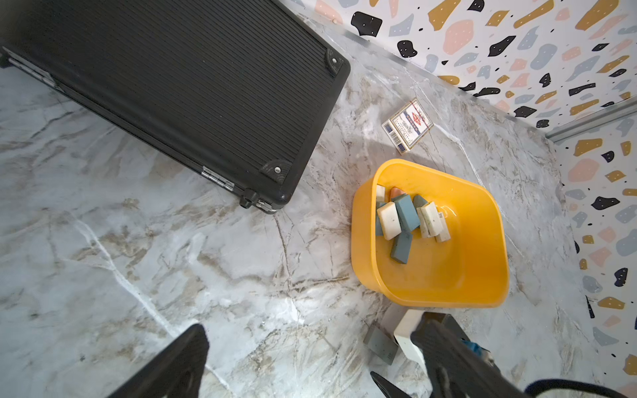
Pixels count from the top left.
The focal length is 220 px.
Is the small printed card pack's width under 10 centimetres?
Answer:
Yes.
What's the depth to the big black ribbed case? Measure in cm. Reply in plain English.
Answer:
19.7 centimetres or so.
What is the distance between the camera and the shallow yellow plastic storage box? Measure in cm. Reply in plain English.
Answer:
I'd say 37.0 centimetres.
